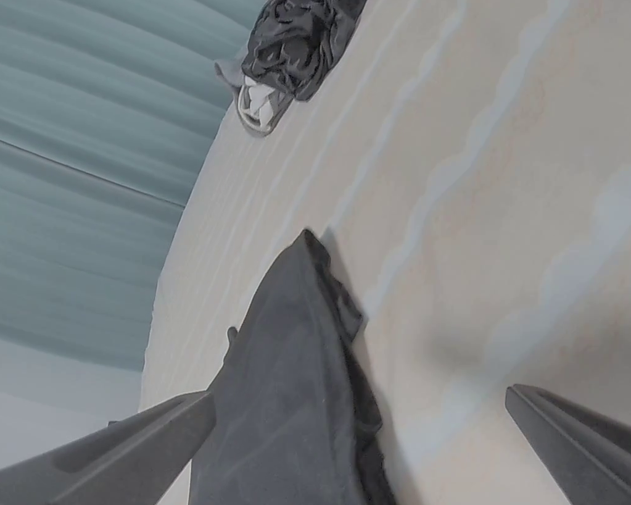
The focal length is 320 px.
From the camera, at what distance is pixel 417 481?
0.365 ft

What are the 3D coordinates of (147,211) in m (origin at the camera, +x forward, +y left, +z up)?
(1.727, 0.964, 0.225)

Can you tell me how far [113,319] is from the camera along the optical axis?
6.845 feet

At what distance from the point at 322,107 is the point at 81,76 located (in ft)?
5.266

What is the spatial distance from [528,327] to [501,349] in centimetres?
1.3

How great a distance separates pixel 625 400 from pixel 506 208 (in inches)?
3.15

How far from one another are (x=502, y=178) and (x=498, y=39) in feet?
0.282

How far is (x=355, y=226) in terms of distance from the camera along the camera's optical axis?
0.203m

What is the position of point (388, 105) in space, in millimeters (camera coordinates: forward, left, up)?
(208, -50, 104)

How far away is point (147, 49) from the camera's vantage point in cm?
124.3

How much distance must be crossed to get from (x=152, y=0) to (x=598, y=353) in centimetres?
176.0

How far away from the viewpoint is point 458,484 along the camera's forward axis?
0.096 meters

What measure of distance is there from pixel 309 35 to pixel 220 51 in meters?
1.328

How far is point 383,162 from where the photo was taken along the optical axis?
0.194 m

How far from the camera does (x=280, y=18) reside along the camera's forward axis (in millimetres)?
336

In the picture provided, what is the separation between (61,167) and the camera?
1.437 metres

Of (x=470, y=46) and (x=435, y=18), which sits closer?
(x=470, y=46)

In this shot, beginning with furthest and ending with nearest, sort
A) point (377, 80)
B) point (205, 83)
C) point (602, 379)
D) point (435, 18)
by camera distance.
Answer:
point (205, 83)
point (377, 80)
point (435, 18)
point (602, 379)

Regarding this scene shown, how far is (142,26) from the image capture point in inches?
46.31

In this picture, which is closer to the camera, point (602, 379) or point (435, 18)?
point (602, 379)

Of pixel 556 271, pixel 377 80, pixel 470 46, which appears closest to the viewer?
pixel 556 271

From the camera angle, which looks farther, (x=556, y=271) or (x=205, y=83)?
(x=205, y=83)

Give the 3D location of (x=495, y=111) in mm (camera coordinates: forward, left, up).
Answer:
(126, -83, 66)
